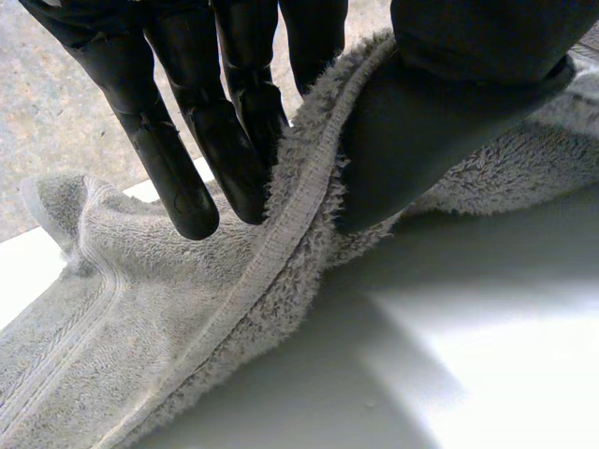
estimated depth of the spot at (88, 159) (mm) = 618
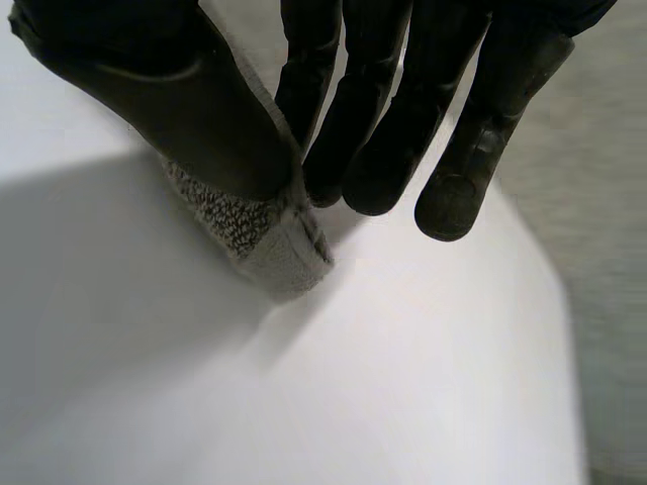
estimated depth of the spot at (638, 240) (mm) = 543
